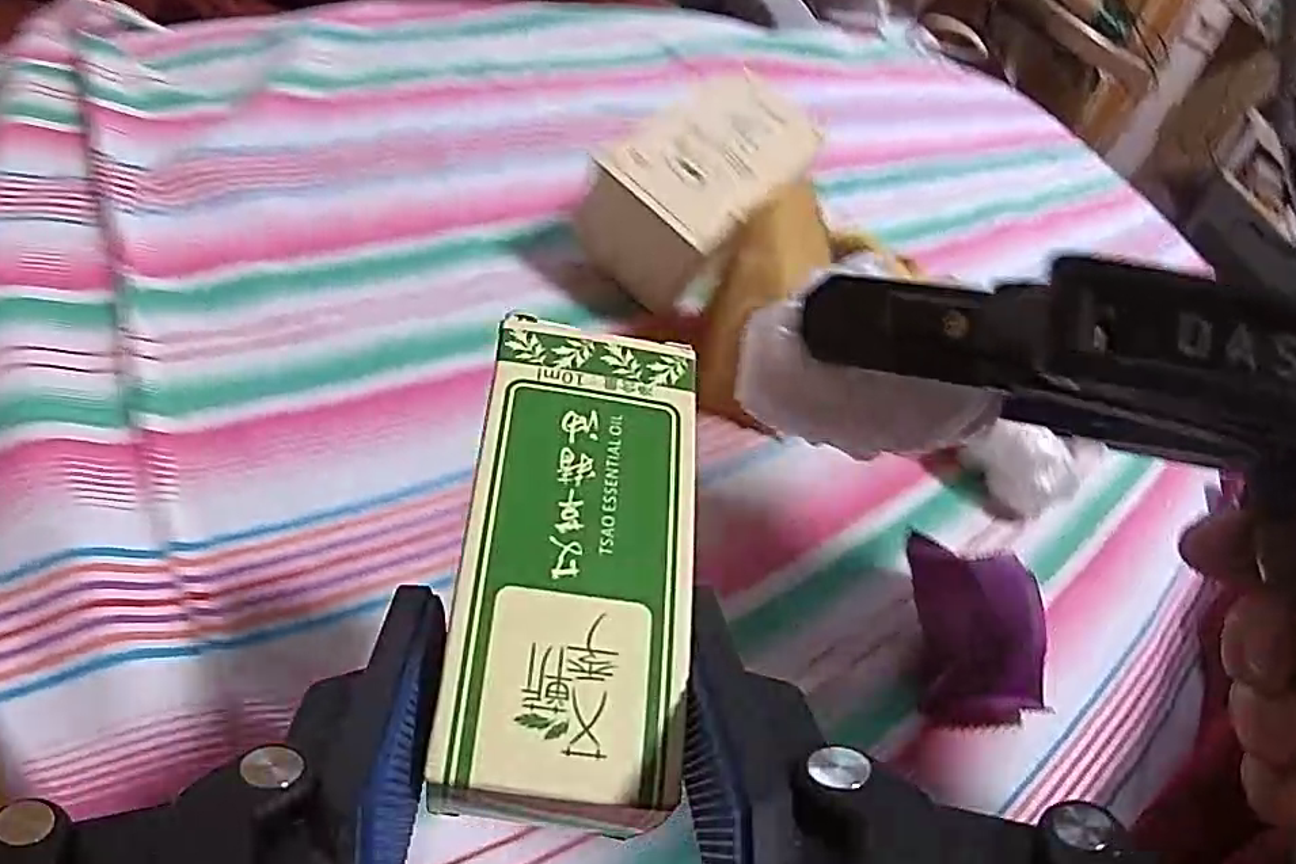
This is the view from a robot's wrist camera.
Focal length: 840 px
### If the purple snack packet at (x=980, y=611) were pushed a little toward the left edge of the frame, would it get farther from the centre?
no

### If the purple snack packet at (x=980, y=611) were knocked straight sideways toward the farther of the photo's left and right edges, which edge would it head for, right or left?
left

